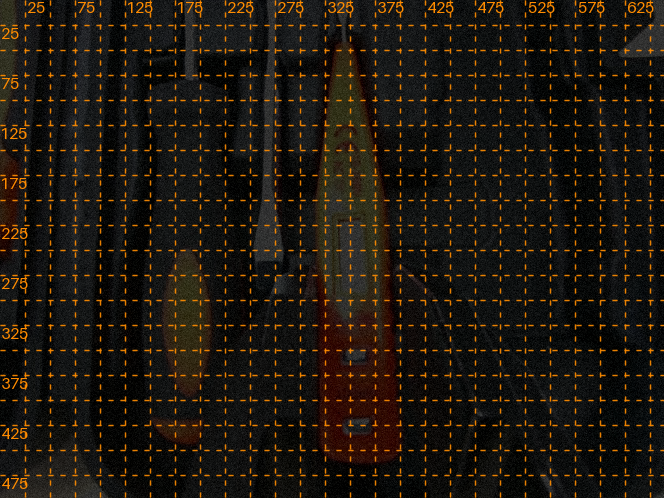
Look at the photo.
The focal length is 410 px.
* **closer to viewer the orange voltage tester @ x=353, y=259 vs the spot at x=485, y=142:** the orange voltage tester @ x=353, y=259
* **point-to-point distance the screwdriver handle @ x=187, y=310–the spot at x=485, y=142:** 0.10 meters
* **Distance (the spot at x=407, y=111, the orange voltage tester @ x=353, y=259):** 0.04 meters
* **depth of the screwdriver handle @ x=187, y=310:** 0.09 meters
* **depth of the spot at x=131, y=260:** 0.10 meters
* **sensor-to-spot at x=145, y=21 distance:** 0.11 meters
